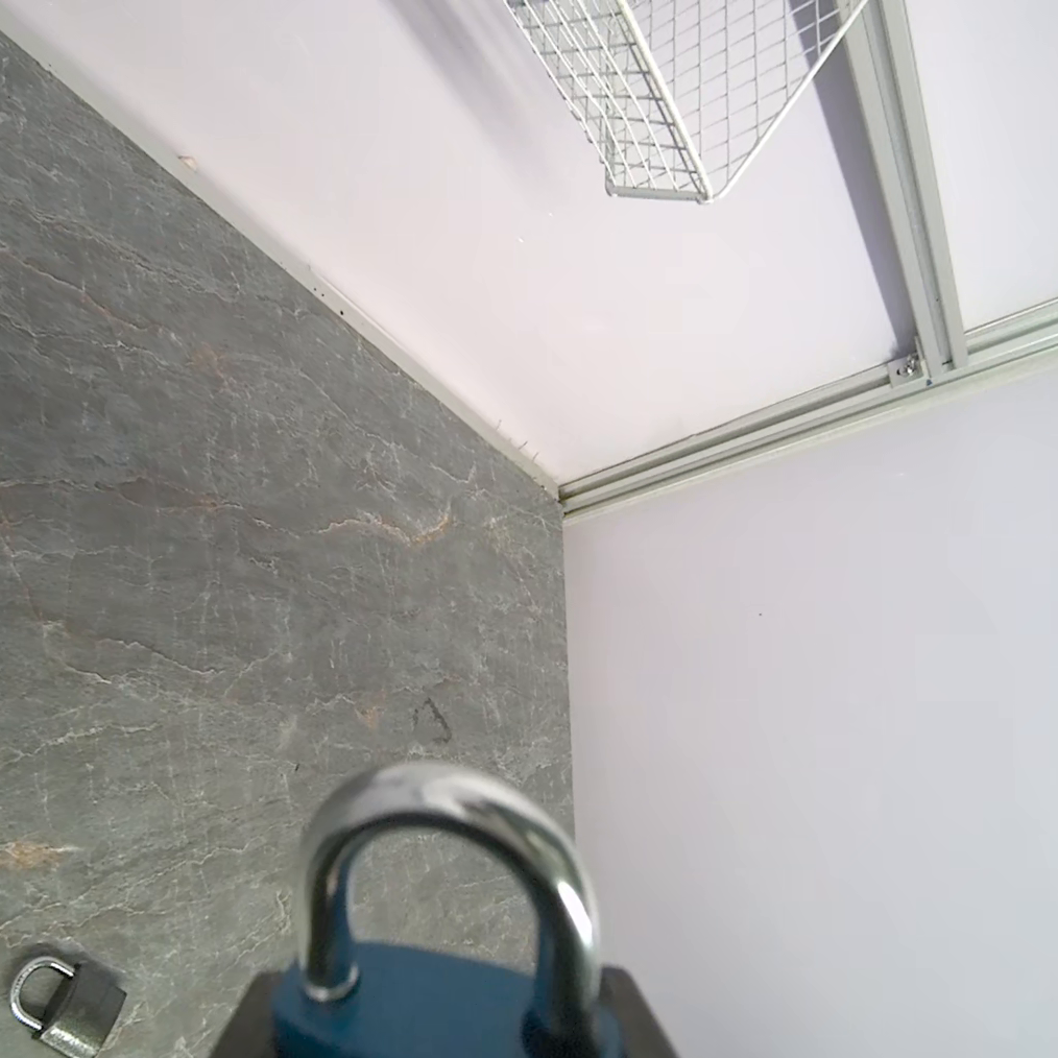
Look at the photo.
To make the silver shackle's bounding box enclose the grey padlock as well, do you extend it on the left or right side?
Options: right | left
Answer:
left
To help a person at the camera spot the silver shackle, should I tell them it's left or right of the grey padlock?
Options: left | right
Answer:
right
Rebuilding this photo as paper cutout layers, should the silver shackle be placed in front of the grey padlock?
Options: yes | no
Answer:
yes
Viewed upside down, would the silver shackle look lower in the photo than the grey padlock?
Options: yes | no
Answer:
yes
